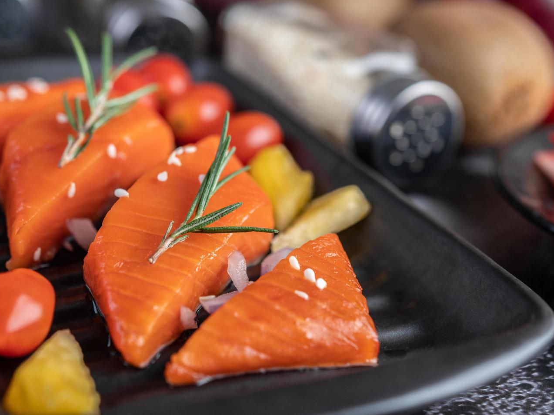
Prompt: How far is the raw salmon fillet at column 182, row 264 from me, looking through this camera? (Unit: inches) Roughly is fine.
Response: Estimated at 9 in.

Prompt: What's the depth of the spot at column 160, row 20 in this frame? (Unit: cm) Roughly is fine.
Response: 40 cm, roughly.

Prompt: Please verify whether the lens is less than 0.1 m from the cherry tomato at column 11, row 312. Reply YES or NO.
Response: NO.

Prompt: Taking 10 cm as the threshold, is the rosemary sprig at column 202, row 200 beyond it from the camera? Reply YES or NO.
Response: YES.

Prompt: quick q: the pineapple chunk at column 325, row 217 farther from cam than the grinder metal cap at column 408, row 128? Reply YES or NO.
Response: NO.

